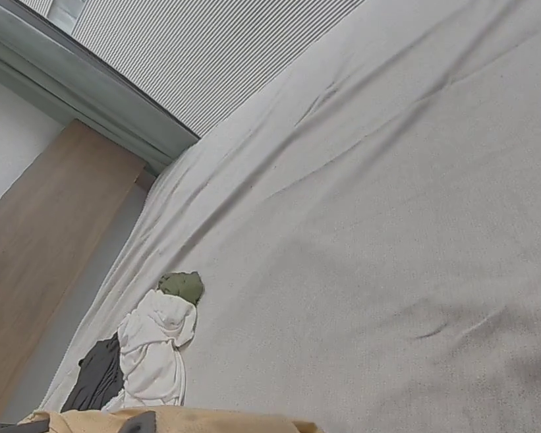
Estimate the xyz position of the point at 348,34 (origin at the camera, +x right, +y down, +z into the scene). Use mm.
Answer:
(217, -455, 845)

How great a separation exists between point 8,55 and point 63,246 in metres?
0.852

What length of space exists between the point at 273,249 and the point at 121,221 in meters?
1.059

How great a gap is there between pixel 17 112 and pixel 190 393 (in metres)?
1.445

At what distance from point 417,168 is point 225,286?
31.5cm

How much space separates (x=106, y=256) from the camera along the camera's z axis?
1.216 metres

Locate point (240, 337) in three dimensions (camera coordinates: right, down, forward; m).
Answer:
(-0.034, 0.155, 0.426)

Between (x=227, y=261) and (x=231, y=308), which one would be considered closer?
(x=231, y=308)

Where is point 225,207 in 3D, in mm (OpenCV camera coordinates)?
(-91, -18, 710)

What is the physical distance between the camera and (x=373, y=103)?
0.542 m

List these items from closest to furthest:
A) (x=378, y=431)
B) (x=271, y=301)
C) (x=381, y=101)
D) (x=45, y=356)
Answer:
(x=378, y=431), (x=271, y=301), (x=381, y=101), (x=45, y=356)

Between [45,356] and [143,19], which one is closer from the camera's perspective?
[45,356]

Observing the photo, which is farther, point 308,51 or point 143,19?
point 143,19

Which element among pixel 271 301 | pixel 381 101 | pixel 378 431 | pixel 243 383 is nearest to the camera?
pixel 378 431

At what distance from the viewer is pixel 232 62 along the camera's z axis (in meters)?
1.249

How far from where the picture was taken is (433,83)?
456 millimetres

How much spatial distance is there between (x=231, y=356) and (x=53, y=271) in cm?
87.4

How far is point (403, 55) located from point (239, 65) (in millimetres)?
823

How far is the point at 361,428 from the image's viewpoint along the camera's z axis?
0.816 ft

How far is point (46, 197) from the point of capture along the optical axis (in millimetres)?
1070

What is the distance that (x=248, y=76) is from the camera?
128.0 cm

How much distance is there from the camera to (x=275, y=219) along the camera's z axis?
1.791ft

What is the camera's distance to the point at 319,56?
90.1cm
